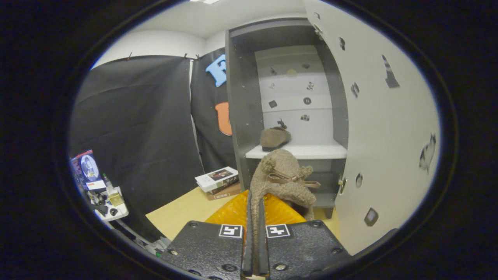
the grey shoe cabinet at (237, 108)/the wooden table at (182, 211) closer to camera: grey shoe cabinet
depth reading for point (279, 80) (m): 0.57
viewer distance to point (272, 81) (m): 0.59
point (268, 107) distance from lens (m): 0.63
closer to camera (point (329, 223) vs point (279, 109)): point (329, 223)
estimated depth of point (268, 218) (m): 0.08
